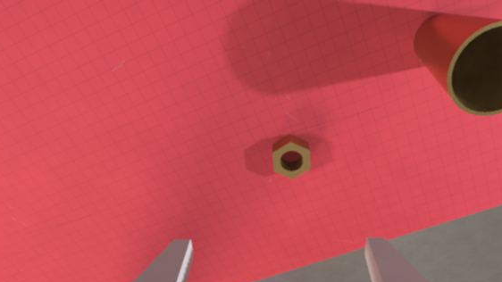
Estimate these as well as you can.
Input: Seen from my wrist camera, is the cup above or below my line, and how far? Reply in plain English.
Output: Seen from the wrist camera, the cup sits off the gripper axis vertically, at 27 millimeters up.
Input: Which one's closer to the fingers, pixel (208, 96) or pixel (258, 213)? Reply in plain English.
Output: From the fingertips, the nearer of pixel (208, 96) and pixel (258, 213) is pixel (208, 96).
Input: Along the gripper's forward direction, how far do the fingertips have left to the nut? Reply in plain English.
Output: The along-axis distance from the fingertips to the nut works out to 233 millimeters.
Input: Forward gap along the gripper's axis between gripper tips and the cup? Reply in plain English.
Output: The remaining forward travel before the fingers are even with the cup is 198 millimeters.
